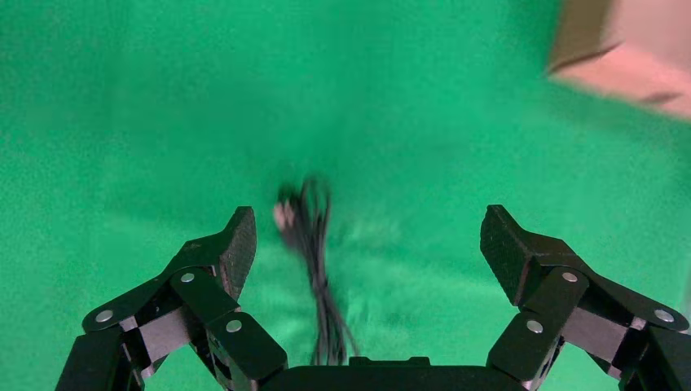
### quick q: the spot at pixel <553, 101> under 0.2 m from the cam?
nope

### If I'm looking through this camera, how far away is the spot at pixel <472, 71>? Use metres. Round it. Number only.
0.25

